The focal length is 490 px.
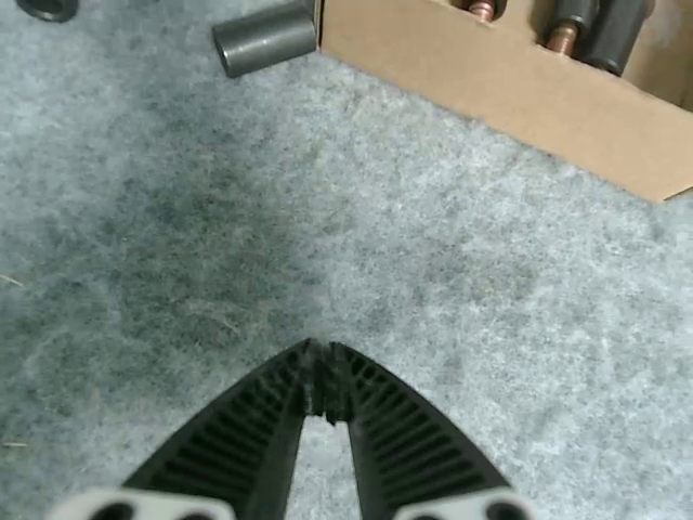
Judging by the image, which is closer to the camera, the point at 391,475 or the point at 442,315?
the point at 391,475

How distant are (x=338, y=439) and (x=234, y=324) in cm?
5.0

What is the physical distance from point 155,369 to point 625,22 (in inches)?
8.27

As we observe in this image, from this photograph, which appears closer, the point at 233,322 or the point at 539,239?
the point at 233,322

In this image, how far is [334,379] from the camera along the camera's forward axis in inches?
4.46

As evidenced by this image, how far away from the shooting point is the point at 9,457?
0.14 m

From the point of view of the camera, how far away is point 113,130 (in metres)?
0.17

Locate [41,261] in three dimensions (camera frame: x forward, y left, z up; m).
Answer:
(0.157, 0.102, 0.000)

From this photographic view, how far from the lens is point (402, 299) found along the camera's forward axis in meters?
0.17

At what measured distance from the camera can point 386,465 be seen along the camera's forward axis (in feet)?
0.29

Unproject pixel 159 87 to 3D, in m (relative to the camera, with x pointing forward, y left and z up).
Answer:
(0.177, 0.072, 0.063)

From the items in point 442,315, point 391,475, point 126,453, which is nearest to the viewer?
point 391,475

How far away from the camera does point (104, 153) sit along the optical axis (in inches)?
6.64

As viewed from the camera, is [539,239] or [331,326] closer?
[331,326]

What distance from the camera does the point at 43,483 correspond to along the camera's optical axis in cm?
14.1

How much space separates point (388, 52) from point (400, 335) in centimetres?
9.9

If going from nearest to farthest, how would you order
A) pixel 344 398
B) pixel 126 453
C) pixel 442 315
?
1. pixel 344 398
2. pixel 126 453
3. pixel 442 315

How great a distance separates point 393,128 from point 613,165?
3.26 inches

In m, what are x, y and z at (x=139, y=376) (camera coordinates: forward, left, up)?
(0.151, 0.068, -0.036)

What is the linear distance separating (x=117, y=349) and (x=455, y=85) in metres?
0.14

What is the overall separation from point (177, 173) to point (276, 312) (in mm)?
60

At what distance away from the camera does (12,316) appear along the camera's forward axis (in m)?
0.15

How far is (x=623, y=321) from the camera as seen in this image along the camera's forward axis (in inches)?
7.13
